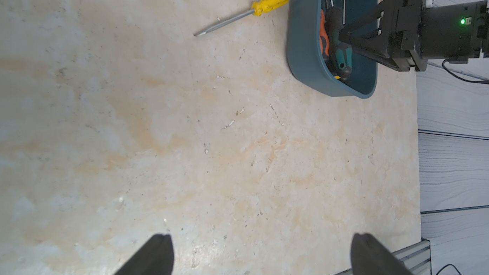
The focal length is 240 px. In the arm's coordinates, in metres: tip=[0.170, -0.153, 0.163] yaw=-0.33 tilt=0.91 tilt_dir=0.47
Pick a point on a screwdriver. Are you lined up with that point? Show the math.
Screwdriver: pixel (274, 1)
Where the gripper would land if lowered vertically: (140, 185)
Offset right in the picture ≈ 0.150 m
Offset up in the picture ≈ 0.206 m
Picture right, in the arm's axes = (cos(yaw), sin(yaw)) = (cos(-0.33), sin(-0.33)) = (0.946, -0.324)
Picture up, in the arm's axes = (-sin(yaw), cos(yaw)) = (0.324, 0.946)
Move = offset right × picture right + offset up × picture up = 0.150 × (0.946, -0.324) + 0.206 × (0.324, 0.946) = (0.209, 0.146) m
Target = tip + move = (0.170, -0.153) + (0.209, 0.146) = (0.379, -0.007) m
Length of the move = √(0.209² + 0.146²) = 0.255 m
Lined up (within 0.02 m)? 0.255 ≥ 0.02, so no
